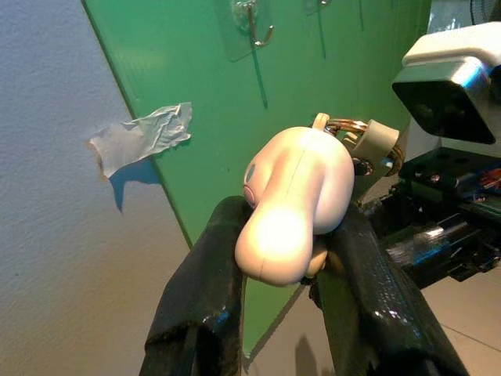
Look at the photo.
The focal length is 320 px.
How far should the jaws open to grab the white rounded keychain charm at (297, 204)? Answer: Approx. 2.6 cm
